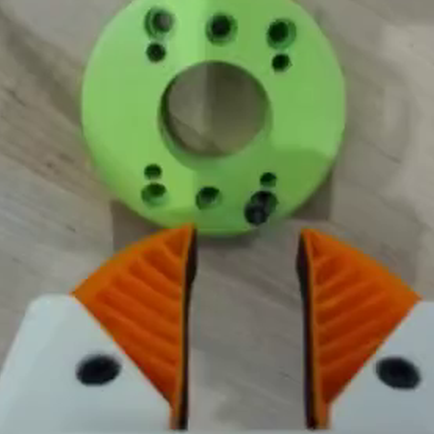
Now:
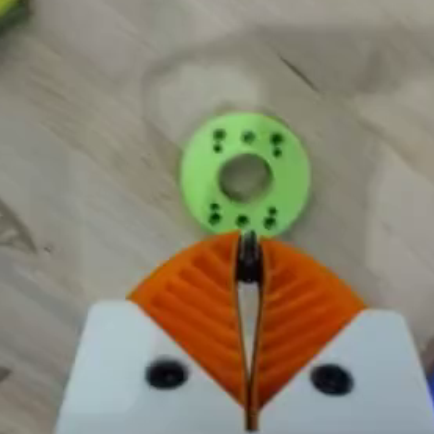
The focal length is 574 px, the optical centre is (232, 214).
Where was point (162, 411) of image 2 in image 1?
on the gripper
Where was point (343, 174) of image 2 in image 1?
[408, 73]
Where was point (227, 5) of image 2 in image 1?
out of view
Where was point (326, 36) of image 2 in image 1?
out of view
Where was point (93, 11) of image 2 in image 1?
out of view
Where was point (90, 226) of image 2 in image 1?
out of view
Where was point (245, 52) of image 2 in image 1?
out of view
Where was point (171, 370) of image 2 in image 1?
on the gripper
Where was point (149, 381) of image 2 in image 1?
on the gripper
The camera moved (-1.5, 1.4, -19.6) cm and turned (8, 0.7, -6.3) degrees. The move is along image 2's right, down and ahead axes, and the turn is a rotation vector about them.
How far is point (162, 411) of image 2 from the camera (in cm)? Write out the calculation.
Match in image 1: it moves with the camera, so can't triangulate
Depth ~ 10.5 cm
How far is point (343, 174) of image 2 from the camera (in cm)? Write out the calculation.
Match in image 1: (408, 73)
Lens distortion: small
With the camera's turn undone = (408, 73) rotated by (-8, -0.7, 6.3) degrees = (406, 175)
Parallax in x = 406 - 343 = 63 px
Pixels from centre = 406 - 232 = 174 px
Depth = (focal length * move right - pixels from centre * move ahead) / parallax = (574 * (-1.5) - 174 * (-19.6)) / 63 = (-861 - (-3410.4)) / 63 = 2549.4 / 63 = 40.5 cm
